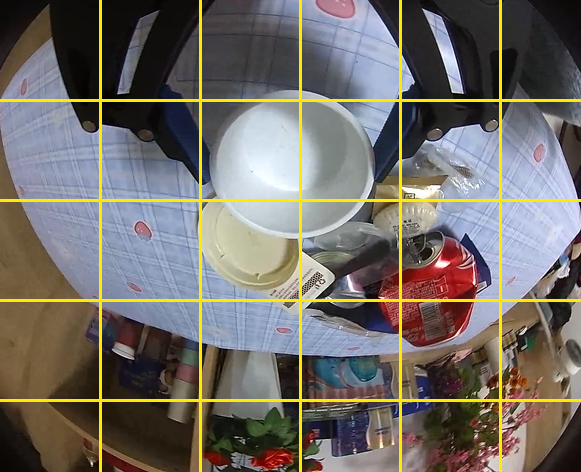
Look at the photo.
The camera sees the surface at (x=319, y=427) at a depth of 20.9 inches.
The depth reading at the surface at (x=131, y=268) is 10.5 inches.
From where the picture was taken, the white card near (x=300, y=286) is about 8.1 inches away.
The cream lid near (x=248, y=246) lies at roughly 7.9 inches from the camera.
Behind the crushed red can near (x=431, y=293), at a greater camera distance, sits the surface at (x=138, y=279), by 4.6 inches.
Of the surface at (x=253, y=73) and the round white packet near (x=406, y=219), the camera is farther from the round white packet near (x=406, y=219).
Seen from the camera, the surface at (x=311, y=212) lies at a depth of 5.2 inches.
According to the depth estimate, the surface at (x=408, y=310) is 7.2 inches from the camera.
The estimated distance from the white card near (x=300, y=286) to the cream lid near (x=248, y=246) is 2.4 inches.
